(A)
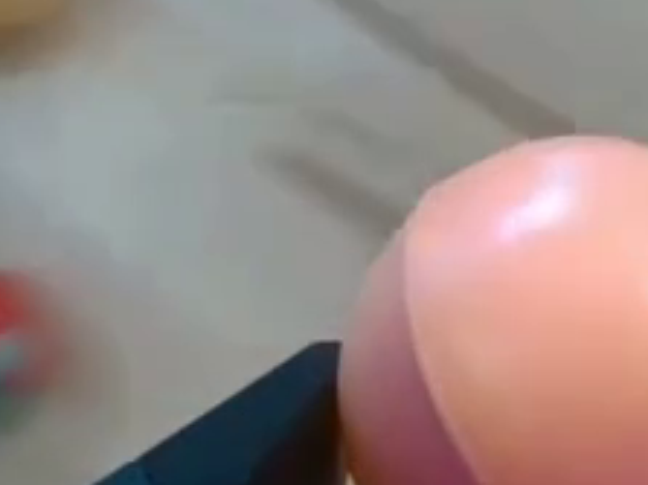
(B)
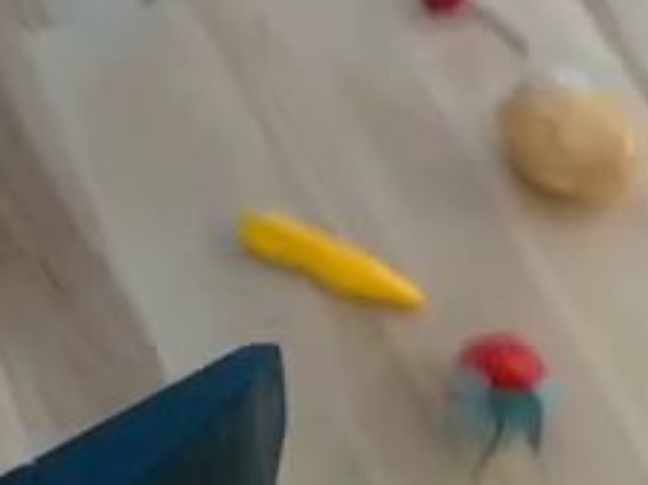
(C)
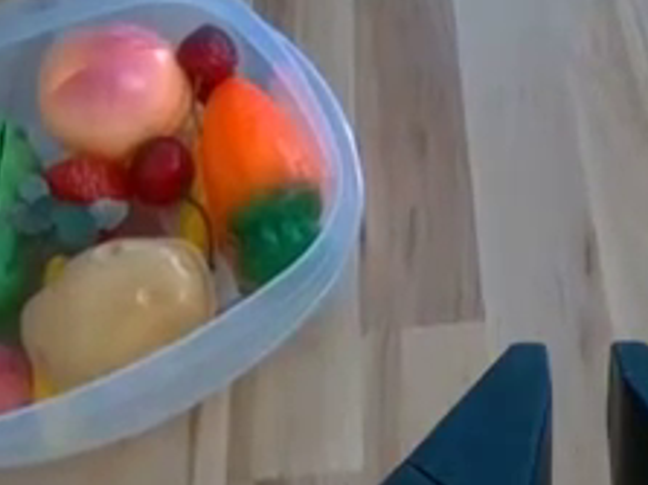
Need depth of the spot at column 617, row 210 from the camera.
34.3 centimetres

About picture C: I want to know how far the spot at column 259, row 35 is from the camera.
35.8 centimetres

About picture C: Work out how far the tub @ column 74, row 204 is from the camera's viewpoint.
33.6 centimetres

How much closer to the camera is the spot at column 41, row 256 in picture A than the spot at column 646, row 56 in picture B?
13.1 centimetres

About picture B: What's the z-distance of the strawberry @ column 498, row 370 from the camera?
29.8 centimetres

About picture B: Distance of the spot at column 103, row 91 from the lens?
36.7 centimetres

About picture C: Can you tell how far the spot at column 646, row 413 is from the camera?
8.2 centimetres

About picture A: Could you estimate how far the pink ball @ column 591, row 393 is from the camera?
8.1 centimetres

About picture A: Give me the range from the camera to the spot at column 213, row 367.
25.5 centimetres

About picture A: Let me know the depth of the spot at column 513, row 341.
8.4 centimetres

